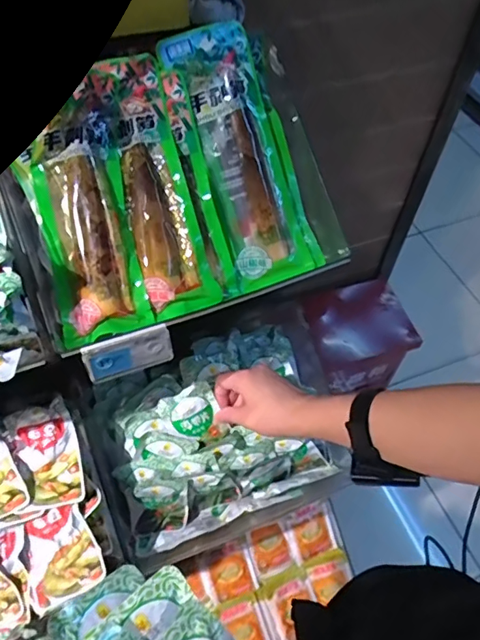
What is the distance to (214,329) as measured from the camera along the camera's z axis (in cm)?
68.5

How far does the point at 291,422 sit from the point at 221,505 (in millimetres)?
202

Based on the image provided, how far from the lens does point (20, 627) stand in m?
0.506

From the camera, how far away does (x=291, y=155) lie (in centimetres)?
53.5

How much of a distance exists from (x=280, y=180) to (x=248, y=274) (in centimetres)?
10.7

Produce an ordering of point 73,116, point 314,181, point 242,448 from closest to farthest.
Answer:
point 73,116
point 314,181
point 242,448

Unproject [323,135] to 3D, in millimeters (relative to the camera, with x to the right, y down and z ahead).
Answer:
(166, -366, 979)

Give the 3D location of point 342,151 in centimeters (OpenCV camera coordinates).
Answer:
(20.8, -34.4, 101.0)

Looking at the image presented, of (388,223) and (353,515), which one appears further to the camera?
(388,223)

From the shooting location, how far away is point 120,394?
0.666 metres

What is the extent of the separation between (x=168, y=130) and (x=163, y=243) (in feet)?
0.385

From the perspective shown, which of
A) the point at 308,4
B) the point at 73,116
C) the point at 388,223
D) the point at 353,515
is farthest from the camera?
the point at 388,223

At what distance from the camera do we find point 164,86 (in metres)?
0.490

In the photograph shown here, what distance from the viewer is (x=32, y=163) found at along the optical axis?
0.465 meters

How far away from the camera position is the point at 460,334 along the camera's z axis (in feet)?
6.192

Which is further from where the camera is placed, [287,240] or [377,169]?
[377,169]

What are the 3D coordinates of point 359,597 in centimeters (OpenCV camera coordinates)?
(11.5, 26.7, 47.5)

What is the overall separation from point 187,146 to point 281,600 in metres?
0.663

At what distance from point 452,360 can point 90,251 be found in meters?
1.736

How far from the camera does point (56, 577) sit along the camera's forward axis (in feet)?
1.703

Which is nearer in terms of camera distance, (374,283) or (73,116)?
(73,116)

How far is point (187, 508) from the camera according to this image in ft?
2.132

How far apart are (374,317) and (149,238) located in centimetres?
83.5
